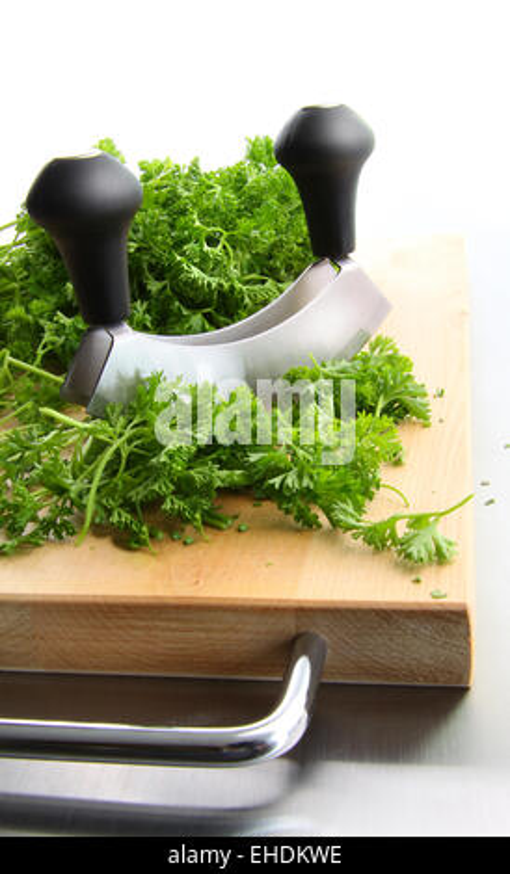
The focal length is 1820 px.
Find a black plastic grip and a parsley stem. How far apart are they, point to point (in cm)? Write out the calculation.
Black plastic grip: pixel (90, 227), depth ~ 85.1 cm
Parsley stem: pixel (95, 486), depth ~ 84.1 cm
Gap across the image ~ 12.1 cm
Depth gap = 85.1 - 84.1 = 1.0 cm
Straight-line distance = sqrt(gap across the image**2 + depth gap**2) = sqrt(12.1**2 + 1.0**2) = 12.1 cm
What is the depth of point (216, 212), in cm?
107.9
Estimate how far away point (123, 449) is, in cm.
84.9
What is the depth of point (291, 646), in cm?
79.0
